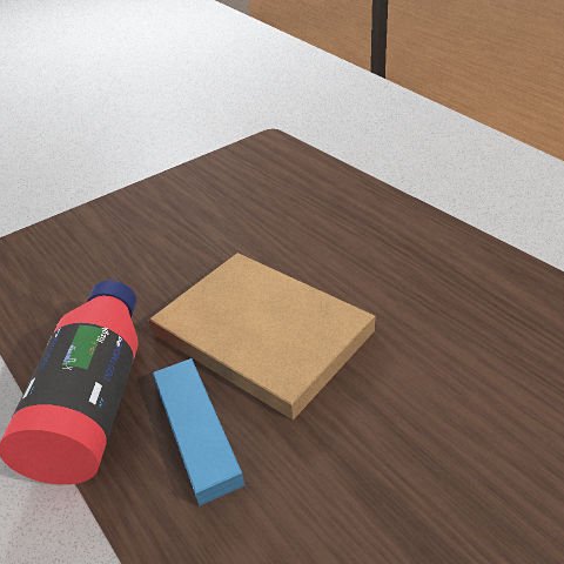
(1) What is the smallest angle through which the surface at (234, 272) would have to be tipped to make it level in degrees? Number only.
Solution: 0
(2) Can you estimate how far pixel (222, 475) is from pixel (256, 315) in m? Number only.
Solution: 0.12
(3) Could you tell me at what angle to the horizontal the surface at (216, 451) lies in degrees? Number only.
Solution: 0
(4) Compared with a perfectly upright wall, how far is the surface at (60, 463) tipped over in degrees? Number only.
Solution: 0
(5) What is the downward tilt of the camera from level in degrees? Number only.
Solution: 40
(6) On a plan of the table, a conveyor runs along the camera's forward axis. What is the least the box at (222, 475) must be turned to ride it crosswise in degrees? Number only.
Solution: 66
